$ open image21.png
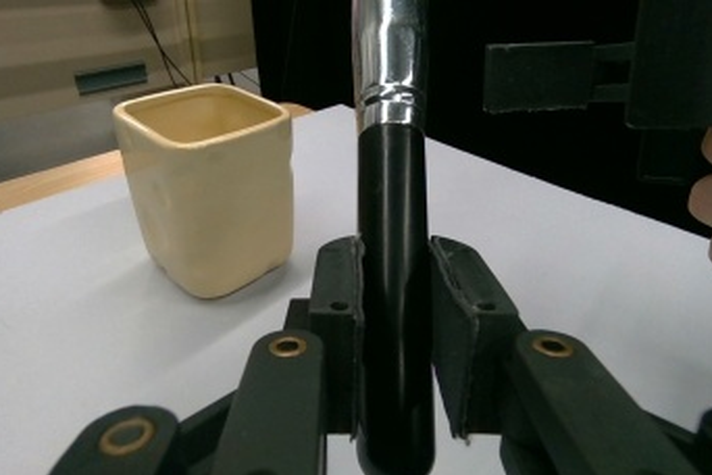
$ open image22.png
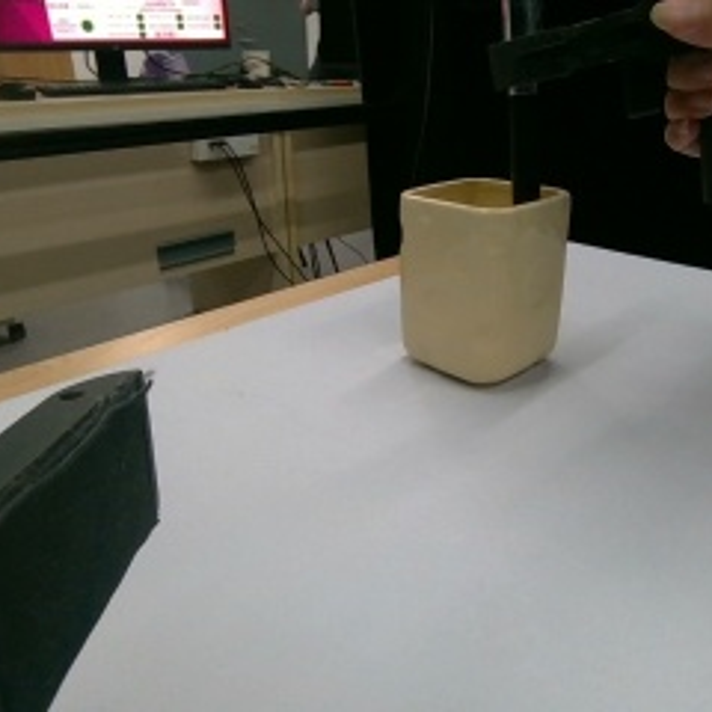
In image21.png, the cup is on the left.
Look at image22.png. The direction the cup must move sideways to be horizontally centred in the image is left.
